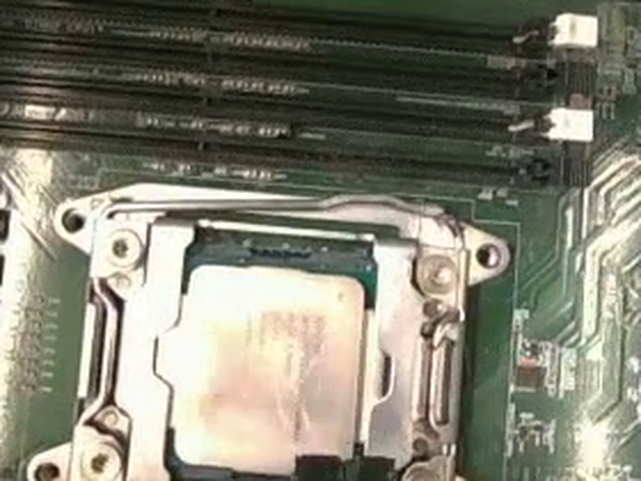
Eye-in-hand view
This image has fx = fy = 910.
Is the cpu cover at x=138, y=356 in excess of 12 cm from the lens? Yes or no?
yes
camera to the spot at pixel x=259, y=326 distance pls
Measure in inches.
It's roughly 7.8 in from the lens.
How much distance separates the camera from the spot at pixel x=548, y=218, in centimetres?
About 21.1 cm from the camera.
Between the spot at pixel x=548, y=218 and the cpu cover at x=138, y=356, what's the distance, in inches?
They're about 3.8 in apart.
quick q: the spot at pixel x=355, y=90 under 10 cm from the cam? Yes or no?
no
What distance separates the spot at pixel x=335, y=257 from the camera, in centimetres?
Somewhere near 20.5 cm.
